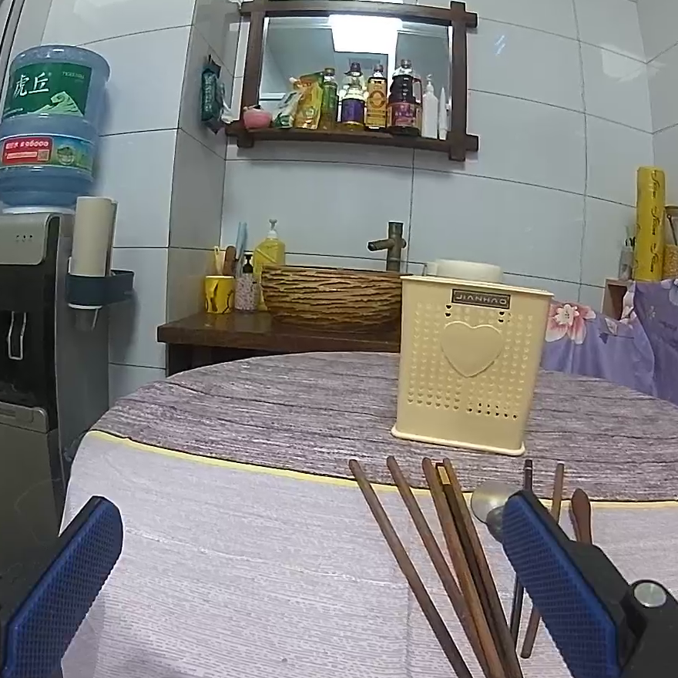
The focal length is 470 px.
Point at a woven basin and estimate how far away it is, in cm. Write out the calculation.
Position in the image: (300, 294)
Opposite edges: (329, 326), (332, 268)
Apparent size = √((332 - 329)² + (326 - 268)²) = 58 px
Physical size ≈ 13.2 cm
Distance from the camera = focal length · physical size / apparent size = 470 · 13.2 / 58 = 107.0 cm
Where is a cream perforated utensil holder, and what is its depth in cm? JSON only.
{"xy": [471, 340], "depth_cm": 40.9}
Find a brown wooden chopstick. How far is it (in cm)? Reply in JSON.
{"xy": [355, 468], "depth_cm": 37.2}
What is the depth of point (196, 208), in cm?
122.6
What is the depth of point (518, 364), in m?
0.400
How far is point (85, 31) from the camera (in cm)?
97.5
